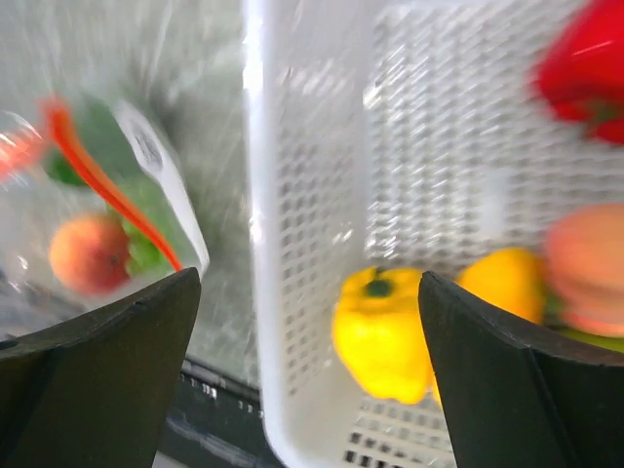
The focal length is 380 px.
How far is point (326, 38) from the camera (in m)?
0.228
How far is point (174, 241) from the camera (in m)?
0.372
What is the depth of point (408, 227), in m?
0.289
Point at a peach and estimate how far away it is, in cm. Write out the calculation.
Position in the image: (90, 253)
Edge pixels: (89, 214), (89, 294)
Size in pixels = 294 - 214 = 80 px
Real size ~ 7.5 cm
Distance = focal length * real size / size in pixels = 380 * 7.5 / 80 = 35.6 cm
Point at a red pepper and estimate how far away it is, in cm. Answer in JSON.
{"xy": [579, 80], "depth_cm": 18.3}
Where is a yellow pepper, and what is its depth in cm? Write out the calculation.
Position in the image: (380, 345)
Edge pixels: (373, 268), (387, 398)
Size in pixels = sqrt((387 - 373)**2 + (398 - 268)**2) = 131 px
Real size ~ 9.0 cm
Distance = focal length * real size / size in pixels = 380 * 9.0 / 131 = 26.1 cm
